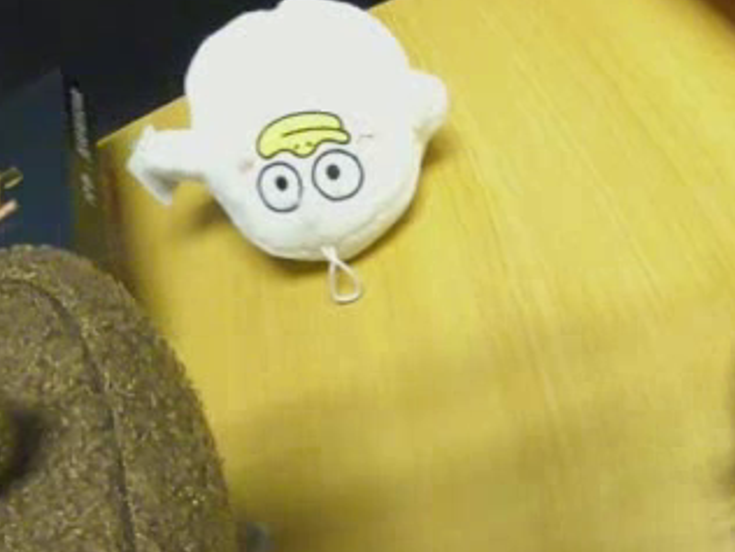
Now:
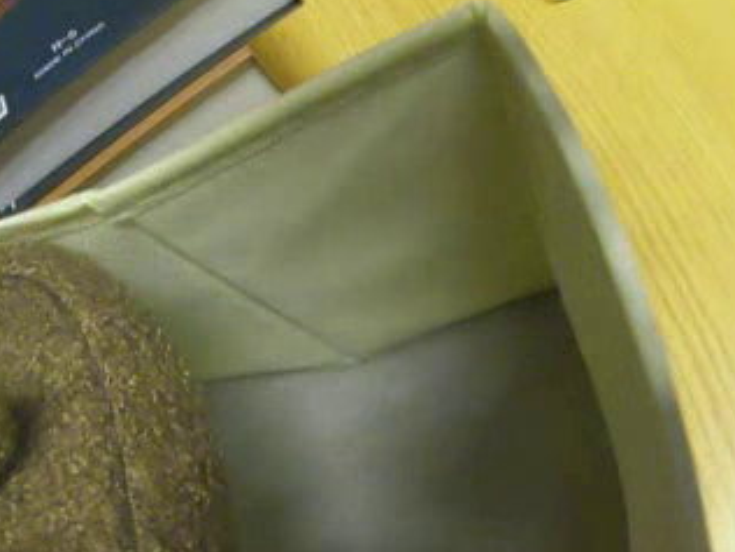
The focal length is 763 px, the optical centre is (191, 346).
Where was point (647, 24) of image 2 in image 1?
[403, 323]
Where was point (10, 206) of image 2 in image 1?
out of view
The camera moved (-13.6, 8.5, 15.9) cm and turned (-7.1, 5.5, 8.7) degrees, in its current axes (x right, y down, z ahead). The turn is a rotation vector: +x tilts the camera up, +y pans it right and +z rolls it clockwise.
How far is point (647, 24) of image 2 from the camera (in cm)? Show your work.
Same point in image 1: (403, 323)
Lens distortion: too large to triangulate
Depth by eye ≈ 27.5 cm
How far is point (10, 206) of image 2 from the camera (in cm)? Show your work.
Same point in image 1: out of view, so can't triangulate
Depth by eye ≈ 31.6 cm
